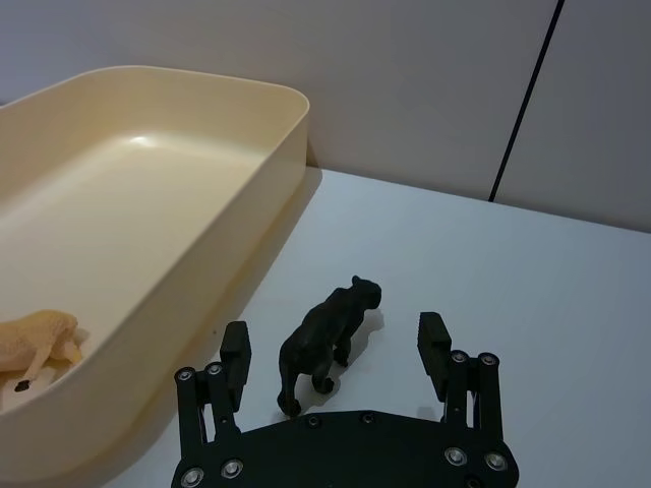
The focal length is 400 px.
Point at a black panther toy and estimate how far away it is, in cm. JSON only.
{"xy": [327, 333], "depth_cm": 21.7}
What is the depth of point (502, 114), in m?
0.354
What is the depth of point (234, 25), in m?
0.371
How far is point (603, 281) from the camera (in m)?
0.327
